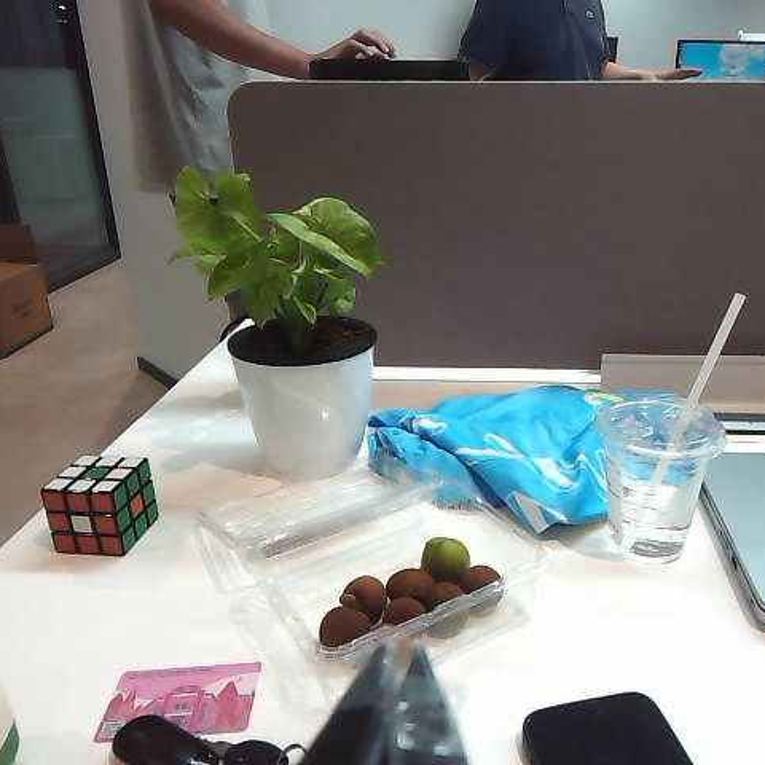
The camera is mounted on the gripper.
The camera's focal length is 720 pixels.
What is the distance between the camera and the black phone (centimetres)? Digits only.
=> 40.5
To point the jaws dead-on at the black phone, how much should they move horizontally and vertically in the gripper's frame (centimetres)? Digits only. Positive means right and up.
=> 9.2, -28.5
